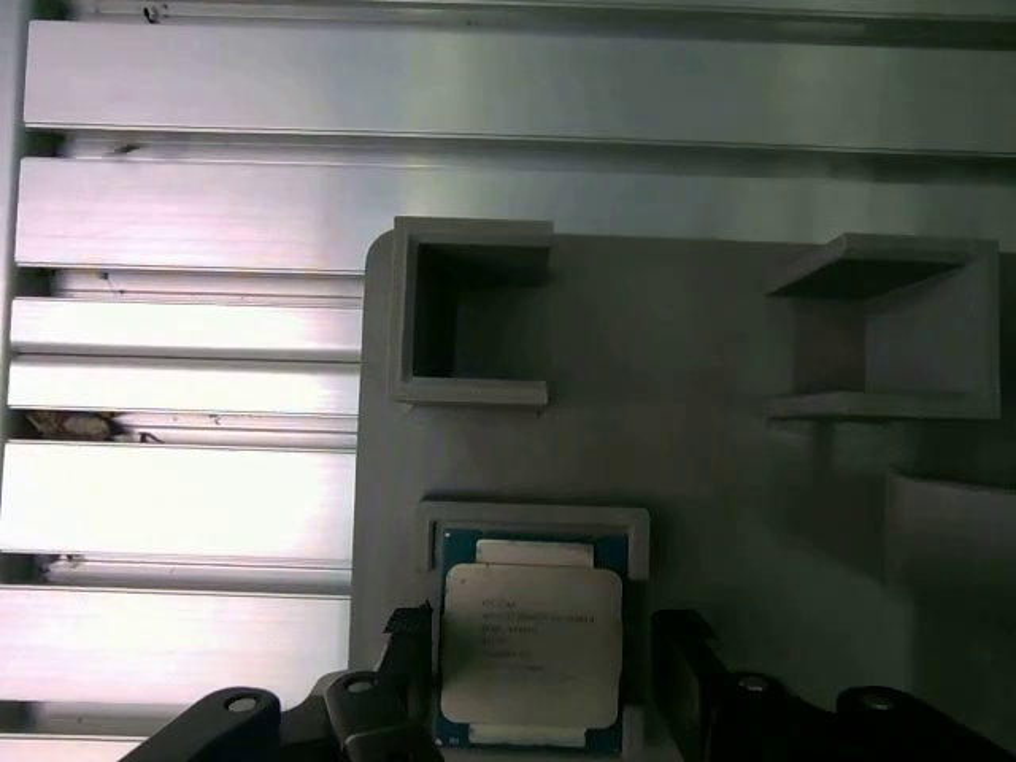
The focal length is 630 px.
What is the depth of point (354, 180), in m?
0.18
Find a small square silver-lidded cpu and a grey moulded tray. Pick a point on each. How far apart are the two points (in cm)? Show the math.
Small square silver-lidded cpu: pixel (531, 634), depth: about 15.0 cm
Grey moulded tray: pixel (894, 321), depth: about 15.4 cm
Gap in the image plane: about 11.8 cm
Depth gap = 15.4 - 15.0 = 0.4 cm
Distance = sqrt(gap in the image plane^2 + depth gap^2) = sqrt(11.8^2 + 0.4^2) = 11.8 cm
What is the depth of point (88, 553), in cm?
17.3
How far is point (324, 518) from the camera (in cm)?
17.2
